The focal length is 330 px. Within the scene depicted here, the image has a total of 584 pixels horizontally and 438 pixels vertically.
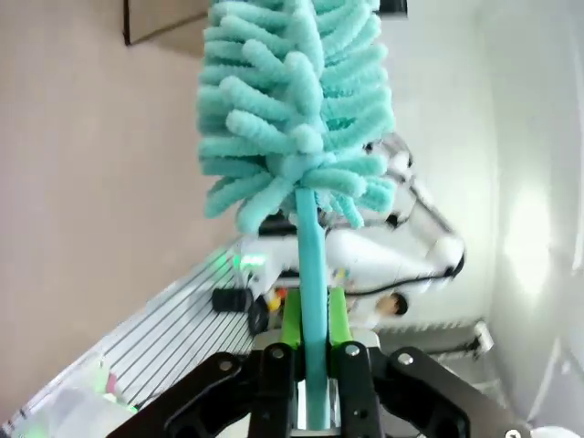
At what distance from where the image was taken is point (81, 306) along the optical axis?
0.318m

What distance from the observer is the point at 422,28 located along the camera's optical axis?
121.45 inches

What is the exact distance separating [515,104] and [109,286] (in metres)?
3.381

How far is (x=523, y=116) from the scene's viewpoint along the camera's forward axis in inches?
92.79

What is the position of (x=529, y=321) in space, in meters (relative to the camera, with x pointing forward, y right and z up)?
(2.423, 2.192, -0.900)

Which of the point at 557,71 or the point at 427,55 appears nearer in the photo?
the point at 557,71

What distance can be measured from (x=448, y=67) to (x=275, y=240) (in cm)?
326.9

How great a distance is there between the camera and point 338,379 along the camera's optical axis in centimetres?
9.1

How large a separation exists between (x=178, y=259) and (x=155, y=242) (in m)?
0.069

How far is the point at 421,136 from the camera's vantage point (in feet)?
11.381

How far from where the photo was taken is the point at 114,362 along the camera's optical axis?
506mm

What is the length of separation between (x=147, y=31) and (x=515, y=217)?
3443 millimetres

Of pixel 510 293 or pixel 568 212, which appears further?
pixel 510 293

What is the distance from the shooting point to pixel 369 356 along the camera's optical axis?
10.0cm

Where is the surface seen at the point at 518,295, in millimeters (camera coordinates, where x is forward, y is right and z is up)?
(2730, 2261, -708)

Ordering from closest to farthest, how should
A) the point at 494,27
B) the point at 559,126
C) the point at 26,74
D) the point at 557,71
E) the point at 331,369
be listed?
the point at 331,369, the point at 26,74, the point at 557,71, the point at 559,126, the point at 494,27

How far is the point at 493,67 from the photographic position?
2.788 m

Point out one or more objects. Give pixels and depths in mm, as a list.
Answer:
- duster (297, 119): 119 mm
